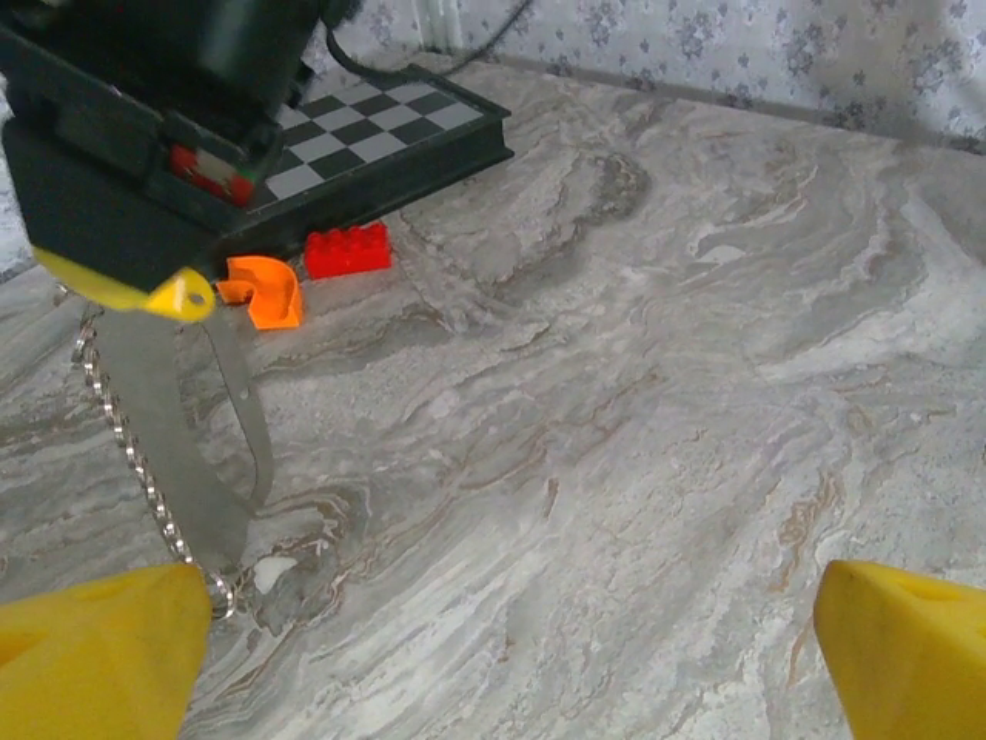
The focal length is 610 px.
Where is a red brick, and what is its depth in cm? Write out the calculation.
Pixel: (347, 252)
Edges: (304, 258), (389, 244)
Size in pixels = √((389 − 304)² + (258 − 244)²) = 86 px
Physical size ≈ 6.5 cm
Distance from the camera = focal length × physical size / size in pixels = 610 × 6.5 / 86 = 46.1 cm
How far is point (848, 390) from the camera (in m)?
0.35
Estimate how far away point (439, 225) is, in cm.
50.4
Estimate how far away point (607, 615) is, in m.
0.28
